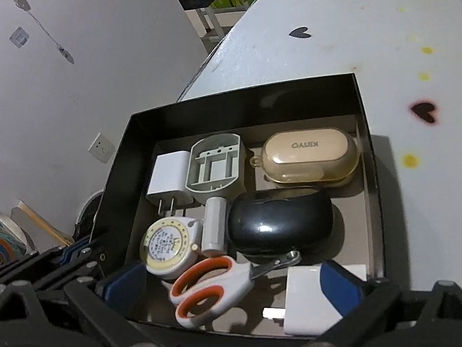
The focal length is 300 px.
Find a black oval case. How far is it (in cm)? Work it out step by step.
Location: (280, 222)
Endpoints: (227, 228), (335, 218)
Span in pixels = √((335 − 227)² + (228 − 218)²) = 108 px
Physical span ≈ 7.6 cm
Distance = focal length × physical span / span in pixels = 300 × 7.6 / 108 = 21.1 cm
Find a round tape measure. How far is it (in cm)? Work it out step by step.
Location: (169, 245)
Endpoints: (167, 280), (173, 216)
Span in pixels = √((173 − 167)² + (280 − 216)²) = 64 px
Physical span ≈ 5.2 cm
Distance = focal length × physical span / span in pixels = 300 × 5.2 / 64 = 24.4 cm
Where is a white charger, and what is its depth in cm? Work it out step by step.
Location: (169, 178)
Endpoints: (166, 153), (170, 206)
Span in pixels = √((170 − 166)² + (206 − 153)²) = 53 px
Physical span ≈ 4.9 cm
Distance = focal length × physical span / span in pixels = 300 × 4.9 / 53 = 27.7 cm
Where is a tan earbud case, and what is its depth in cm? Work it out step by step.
Location: (310, 155)
Endpoints: (309, 128), (310, 184)
Span in pixels = √((310 − 309)² + (184 − 128)²) = 56 px
Physical span ≈ 4.1 cm
Distance = focal length × physical span / span in pixels = 300 × 4.1 / 56 = 22.0 cm
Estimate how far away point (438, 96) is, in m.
0.234
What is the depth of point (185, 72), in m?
1.325
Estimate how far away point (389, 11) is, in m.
0.316
